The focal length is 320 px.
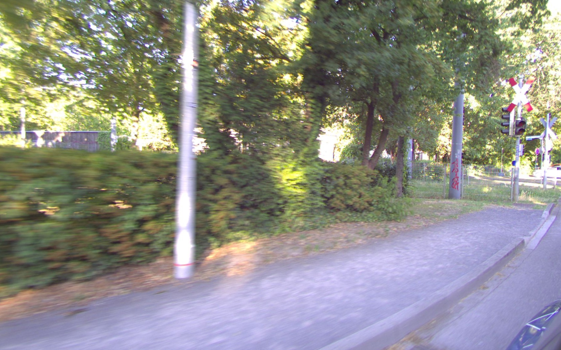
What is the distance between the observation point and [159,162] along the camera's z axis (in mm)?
3665

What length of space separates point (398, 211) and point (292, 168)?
3082mm

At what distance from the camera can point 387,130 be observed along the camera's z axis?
7.94 meters

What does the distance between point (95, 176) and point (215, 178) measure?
1.50 meters

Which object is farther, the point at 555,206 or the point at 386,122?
the point at 555,206

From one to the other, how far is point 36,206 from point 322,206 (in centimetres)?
500

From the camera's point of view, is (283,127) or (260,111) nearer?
(260,111)

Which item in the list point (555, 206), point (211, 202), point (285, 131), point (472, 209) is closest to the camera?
point (211, 202)

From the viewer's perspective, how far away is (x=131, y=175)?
3400 mm

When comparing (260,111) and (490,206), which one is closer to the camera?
(260,111)

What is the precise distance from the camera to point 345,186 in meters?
6.64

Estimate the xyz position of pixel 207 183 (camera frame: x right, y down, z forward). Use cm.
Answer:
(-99, 11, 434)

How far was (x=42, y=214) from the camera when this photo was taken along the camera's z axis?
2938 millimetres

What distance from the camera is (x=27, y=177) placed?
9.07ft

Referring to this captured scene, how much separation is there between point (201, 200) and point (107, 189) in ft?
3.98

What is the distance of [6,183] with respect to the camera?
8.72 ft

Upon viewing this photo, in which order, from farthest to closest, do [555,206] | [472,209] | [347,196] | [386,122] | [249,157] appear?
[555,206]
[472,209]
[386,122]
[347,196]
[249,157]

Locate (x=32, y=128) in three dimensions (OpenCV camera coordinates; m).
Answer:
(-24.25, -4.40, 31.21)

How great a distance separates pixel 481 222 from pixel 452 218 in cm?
60

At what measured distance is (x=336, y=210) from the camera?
658 centimetres

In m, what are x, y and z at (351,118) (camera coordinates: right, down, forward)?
(2.09, -1.59, 9.49)

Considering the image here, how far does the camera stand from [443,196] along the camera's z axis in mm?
12304

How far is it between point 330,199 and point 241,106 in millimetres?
2784
